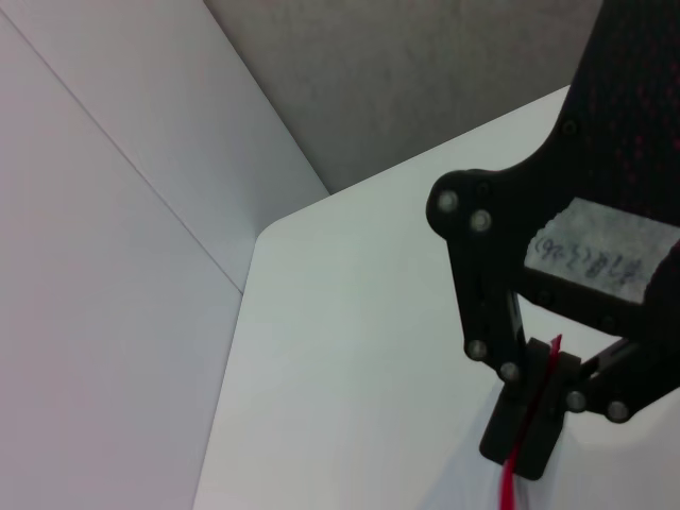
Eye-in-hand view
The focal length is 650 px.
the surface at (369,111) distance from the surface at (40,115):
0.443 m
the surface at (40,115) camera depth:
0.466 m
camera depth of the surface at (457,430):
0.407 m
distance between the surface at (389,238) and the surface at (377,290):
0.063 m
true distance the surface at (18,446) to the surface at (95,431):
0.059 m
